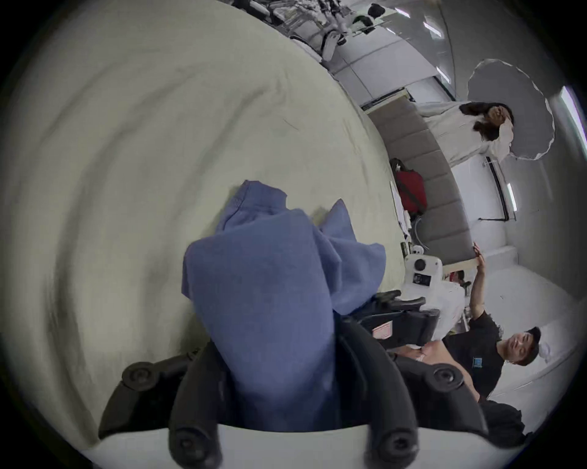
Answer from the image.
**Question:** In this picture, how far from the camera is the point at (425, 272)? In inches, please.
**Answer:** 6

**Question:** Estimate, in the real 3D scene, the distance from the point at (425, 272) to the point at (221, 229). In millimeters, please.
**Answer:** 205

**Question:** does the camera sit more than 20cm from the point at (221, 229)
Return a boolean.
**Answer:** False

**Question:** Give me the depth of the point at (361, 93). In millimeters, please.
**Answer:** 1994

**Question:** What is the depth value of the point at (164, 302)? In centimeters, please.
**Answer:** 7

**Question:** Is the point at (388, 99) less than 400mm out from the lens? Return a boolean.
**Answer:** False

